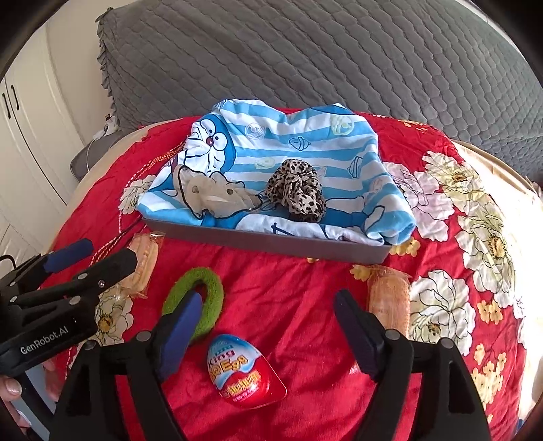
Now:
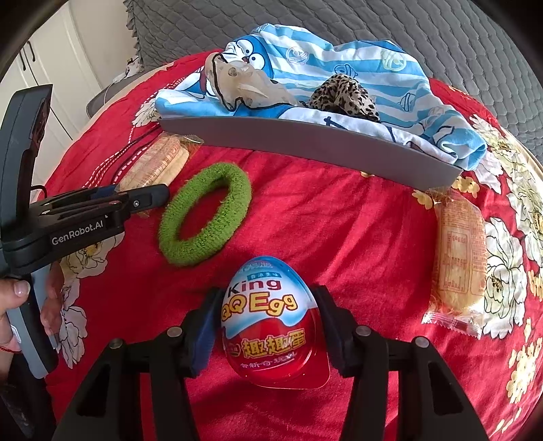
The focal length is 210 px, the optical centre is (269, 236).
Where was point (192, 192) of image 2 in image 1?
[180, 291]
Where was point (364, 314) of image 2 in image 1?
[311, 370]
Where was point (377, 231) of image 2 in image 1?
[316, 311]
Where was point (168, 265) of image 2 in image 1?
hidden
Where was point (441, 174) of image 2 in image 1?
[373, 253]
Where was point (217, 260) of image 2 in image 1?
[206, 341]
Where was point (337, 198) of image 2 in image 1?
[287, 287]
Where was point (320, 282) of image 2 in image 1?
[276, 352]
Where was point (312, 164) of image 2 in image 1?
[267, 259]
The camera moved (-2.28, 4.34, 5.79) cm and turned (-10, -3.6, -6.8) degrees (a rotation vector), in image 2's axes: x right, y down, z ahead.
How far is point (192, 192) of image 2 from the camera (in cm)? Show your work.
Match in image 1: (180, 291)
Lens distortion: too large to triangulate
Depth ≈ 14.6 cm
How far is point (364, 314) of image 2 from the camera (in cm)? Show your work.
Match in image 1: (311, 370)
Lens distortion: too large to triangulate
Depth ≈ 10.2 cm
